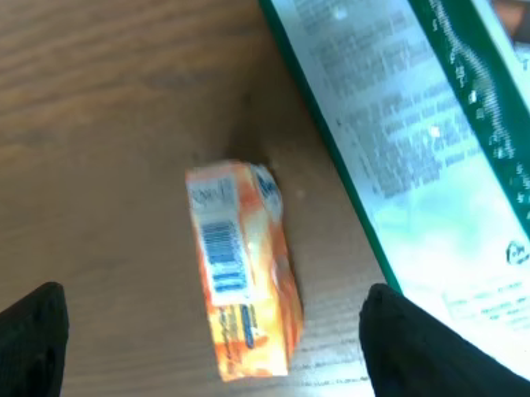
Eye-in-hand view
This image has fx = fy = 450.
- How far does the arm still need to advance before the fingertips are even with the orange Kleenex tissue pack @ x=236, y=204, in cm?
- around 6.1 cm
